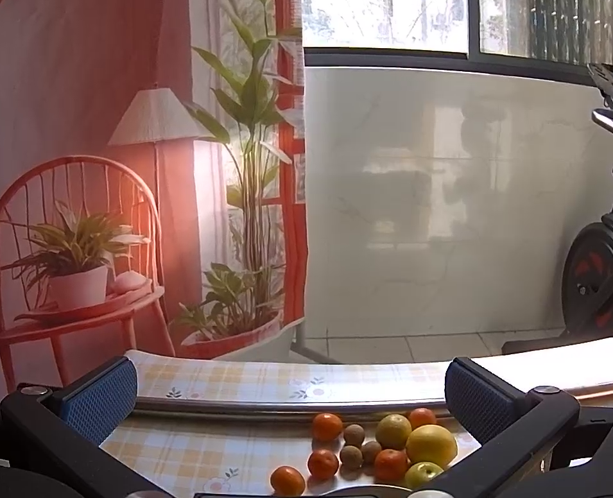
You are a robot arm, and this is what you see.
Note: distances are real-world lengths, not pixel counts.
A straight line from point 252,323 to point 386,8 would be 3.9 ft long.
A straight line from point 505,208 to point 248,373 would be 4.2 ft long.
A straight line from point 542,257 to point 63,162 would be 5.4 ft long.
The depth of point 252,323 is 4.5 ft.
